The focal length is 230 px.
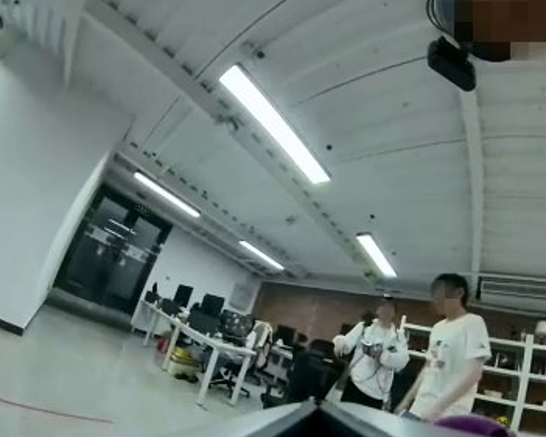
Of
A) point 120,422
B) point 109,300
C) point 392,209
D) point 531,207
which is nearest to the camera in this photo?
point 120,422

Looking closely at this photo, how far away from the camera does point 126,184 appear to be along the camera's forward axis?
456.1 centimetres

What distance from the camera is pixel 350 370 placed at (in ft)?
5.474

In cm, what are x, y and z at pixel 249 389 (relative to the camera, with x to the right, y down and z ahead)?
(-49.7, 274.6, 321.0)

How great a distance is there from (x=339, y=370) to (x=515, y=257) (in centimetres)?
283.1

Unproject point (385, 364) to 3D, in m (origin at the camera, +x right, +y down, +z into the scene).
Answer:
(0.899, 1.168, 1.507)

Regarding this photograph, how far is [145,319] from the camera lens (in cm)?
467.2

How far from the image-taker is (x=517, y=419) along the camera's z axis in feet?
3.891

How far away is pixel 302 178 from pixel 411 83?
1.612 metres

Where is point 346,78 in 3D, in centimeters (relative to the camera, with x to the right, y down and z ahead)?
(48.8, -105.9, 166.0)

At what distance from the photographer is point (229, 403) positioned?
233.7 cm

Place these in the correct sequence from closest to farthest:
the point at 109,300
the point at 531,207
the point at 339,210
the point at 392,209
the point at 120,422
the point at 120,422 → the point at 531,207 → the point at 392,209 → the point at 339,210 → the point at 109,300

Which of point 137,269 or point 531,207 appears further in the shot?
point 137,269

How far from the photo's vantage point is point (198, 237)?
5263 mm

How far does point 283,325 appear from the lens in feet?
16.848

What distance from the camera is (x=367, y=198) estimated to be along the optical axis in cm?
268.7

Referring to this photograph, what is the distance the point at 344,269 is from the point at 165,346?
154.37 inches

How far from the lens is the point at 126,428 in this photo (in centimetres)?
116.7

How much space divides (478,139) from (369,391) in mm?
2180

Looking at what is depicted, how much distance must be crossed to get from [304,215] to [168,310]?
2.665 m

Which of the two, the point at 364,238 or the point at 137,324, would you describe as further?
the point at 137,324

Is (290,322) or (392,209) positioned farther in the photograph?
(290,322)

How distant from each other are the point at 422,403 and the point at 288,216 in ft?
10.758
